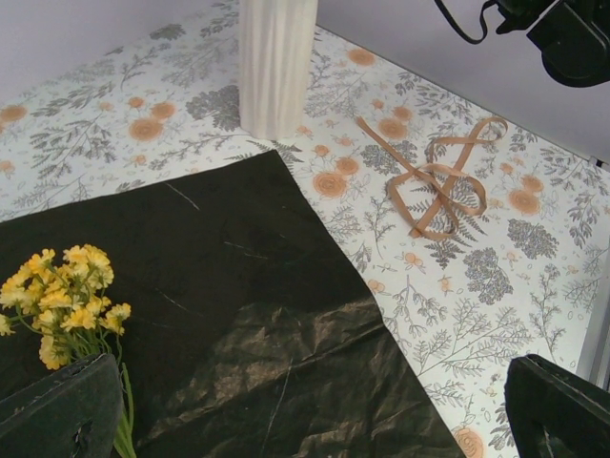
### To make the tan ribbon seen at 443,202 bump the white ribbed vase seen at 278,21 by a sideways shove, should the shove go rightward or leftward, as the camera sees it?
A) leftward
B) rightward
A

### A curtain is raised over the photo from its bottom edge. Which of the white ribbed vase seen at 278,21 or the tan ribbon seen at 443,202 gets covered first?
A) the white ribbed vase
B) the tan ribbon
B

### If a plan requires the tan ribbon seen at 443,202 to be right of the gripper in the camera view, is that requirement met?
A) yes
B) no
A

